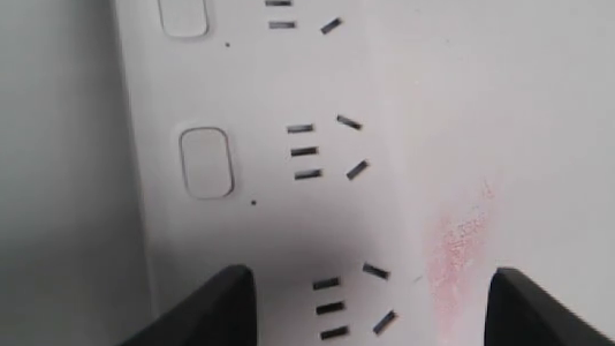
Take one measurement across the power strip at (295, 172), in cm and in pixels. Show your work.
Actual span: about 6.7 cm
Opposite edges: (144, 205), (389, 152)
Span in pixels = sqrt((389 - 144)^2 + (205 - 152)^2) = 251 px
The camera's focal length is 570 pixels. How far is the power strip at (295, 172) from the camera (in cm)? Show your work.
Depth = focal length * actual span / span in pixels = 570 * 6.7 / 251 = 15.2 cm
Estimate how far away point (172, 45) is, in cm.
14.5
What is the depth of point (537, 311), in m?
0.095
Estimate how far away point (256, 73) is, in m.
0.152
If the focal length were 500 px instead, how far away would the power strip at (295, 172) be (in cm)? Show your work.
Depth = focal length * actual span / span in pixels = 500 * 6.7 / 251 = 13.3 cm
